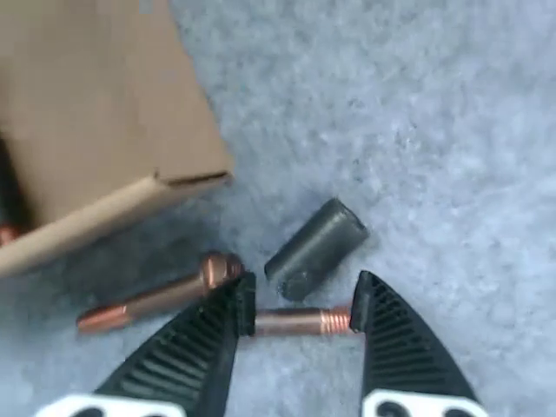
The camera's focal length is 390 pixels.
I'm checking: the spot at pixel 504,29 further than 5.3cm from the camera?
yes
I'm checking: the spot at pixel 501,340 further than 8cm from the camera?
yes
I'm checking: the spot at pixel 120,136 further than 20cm from the camera?
no
I'm checking: the spot at pixel 487,258 further than 24cm from the camera?
no
I'm checking: the spot at pixel 329,236 further than 20cm from the camera?
no
